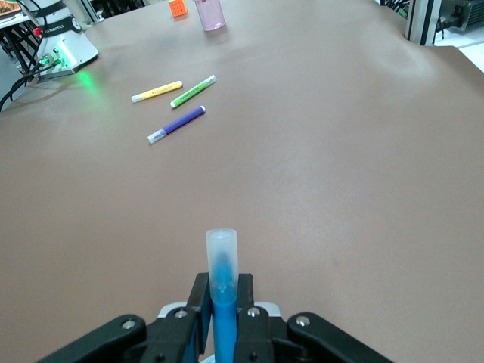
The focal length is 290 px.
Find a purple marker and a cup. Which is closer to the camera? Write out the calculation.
Purple marker: pixel (199, 111), depth ≈ 60.6 cm
Cup: pixel (210, 13), depth ≈ 95.5 cm
Comparison: 60.6 < 95.5
Closer to the camera: purple marker
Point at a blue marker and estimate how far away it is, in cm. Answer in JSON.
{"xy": [221, 240], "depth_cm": 14.1}
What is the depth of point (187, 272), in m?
0.357
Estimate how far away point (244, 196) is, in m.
0.422
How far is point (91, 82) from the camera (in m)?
0.917
